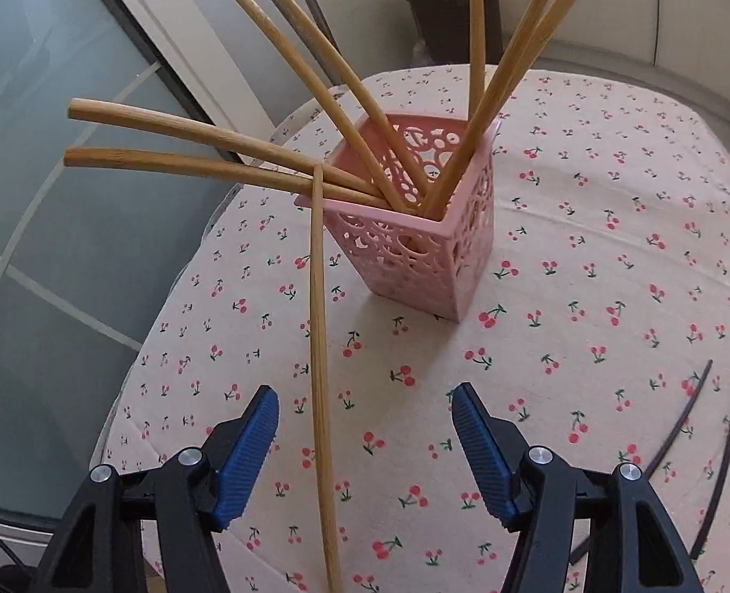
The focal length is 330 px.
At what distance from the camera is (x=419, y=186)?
6.94 inches

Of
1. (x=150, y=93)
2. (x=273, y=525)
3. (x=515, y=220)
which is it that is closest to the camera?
(x=273, y=525)

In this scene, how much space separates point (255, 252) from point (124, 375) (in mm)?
210

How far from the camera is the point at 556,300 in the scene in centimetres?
18.4

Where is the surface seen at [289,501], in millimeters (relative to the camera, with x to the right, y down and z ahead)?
(-48, 130, 177)

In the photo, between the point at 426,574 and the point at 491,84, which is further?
the point at 426,574

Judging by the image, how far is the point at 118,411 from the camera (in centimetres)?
25.9

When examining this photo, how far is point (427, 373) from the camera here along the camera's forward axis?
19.1 centimetres

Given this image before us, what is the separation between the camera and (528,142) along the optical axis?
0.241 metres

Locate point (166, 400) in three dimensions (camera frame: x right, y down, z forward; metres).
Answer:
(-0.179, 0.092, 0.246)

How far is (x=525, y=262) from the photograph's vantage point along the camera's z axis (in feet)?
0.668

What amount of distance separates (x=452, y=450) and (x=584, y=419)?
0.262ft

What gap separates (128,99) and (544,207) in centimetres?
39.8

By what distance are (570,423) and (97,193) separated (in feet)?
1.387

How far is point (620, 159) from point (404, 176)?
20.6cm

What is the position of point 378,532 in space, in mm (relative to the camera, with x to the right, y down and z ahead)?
(8, 135, 153)

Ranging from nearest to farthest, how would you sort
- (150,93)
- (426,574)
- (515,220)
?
(426,574)
(515,220)
(150,93)

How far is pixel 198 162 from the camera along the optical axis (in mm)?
110

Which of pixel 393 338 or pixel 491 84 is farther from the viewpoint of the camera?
pixel 393 338

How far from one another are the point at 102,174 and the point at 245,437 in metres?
0.313

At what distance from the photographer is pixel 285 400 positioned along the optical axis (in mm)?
211

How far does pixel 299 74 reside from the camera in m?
0.139
